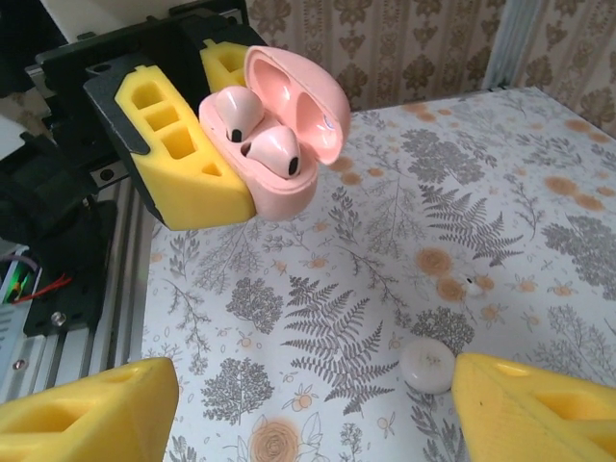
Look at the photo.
i need the depth for pixel [83, 244]
I need it in cm. Reply in plain English.
41.2 cm, roughly.
Find the distance between pixel [512, 354] and the camera. I need it in cm. Reply in plain English.
Roughly 34.5 cm.
So how far away from us is pixel [367, 367] in this picture, in cm? Reply in plain English.
Roughly 34.3 cm.
Find the distance between pixel [278, 56] and the camera. I need it in cm. Reply in plain English.
Depth: 11.7 cm.
How far is pixel [369, 199] from where the picture was taken, in cm? Reply in plain English.
About 50.6 cm from the camera.
